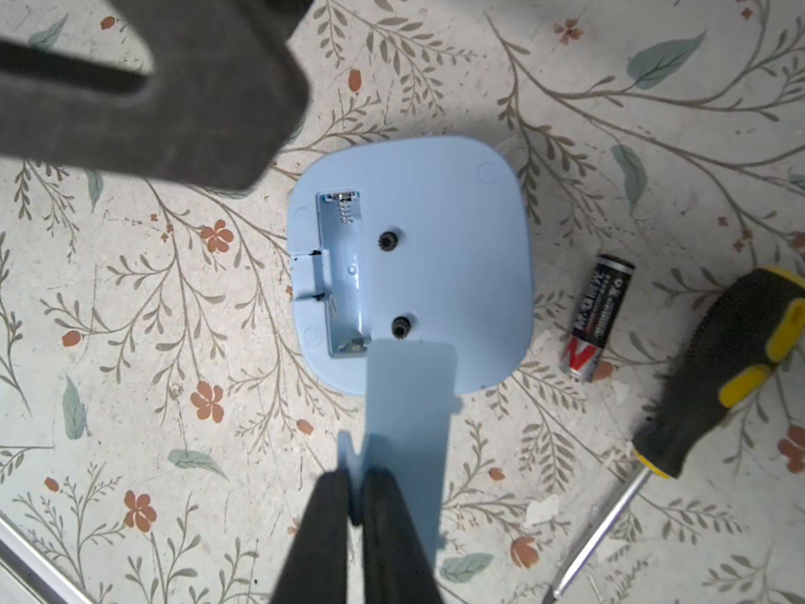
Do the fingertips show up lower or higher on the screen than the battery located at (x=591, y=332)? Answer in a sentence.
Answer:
The fingertips are lower in the image.
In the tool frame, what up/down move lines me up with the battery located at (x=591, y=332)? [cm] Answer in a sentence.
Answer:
The gripper's vertical error to the battery located at (x=591, y=332), expressed in its own frame, is 2.5 cm down.
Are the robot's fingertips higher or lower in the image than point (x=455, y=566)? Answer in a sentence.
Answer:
In the image, the robot's fingertips appear higher than point (x=455, y=566).
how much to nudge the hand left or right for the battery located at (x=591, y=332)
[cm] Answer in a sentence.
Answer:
The side-to-side move that centers the gripper on the battery located at (x=591, y=332) is 9.0 cm right.
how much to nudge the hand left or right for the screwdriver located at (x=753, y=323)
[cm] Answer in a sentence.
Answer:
The side-to-side move that centers the gripper on the screwdriver located at (x=753, y=323) is 13.9 cm right.
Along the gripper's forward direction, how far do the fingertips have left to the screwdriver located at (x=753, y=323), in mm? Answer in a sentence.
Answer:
In the pointing direction, the distance still to close between the jaws and the screwdriver located at (x=753, y=323) is 70 mm.
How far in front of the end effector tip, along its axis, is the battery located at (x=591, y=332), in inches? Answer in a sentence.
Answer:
Only counting the approach direction, the battery located at (x=591, y=332) is forward of the fingertip plane by 3.3 in.
